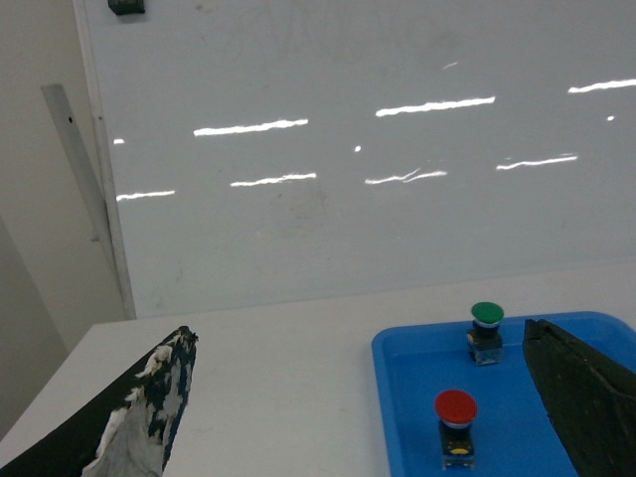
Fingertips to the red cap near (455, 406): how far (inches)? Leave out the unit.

12.1

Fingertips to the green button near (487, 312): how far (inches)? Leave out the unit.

16.7

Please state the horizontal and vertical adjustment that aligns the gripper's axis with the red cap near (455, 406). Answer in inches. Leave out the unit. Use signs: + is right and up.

(4.2, -9.4)

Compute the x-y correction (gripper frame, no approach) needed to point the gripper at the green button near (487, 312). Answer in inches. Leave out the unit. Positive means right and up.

(7.1, -9.6)

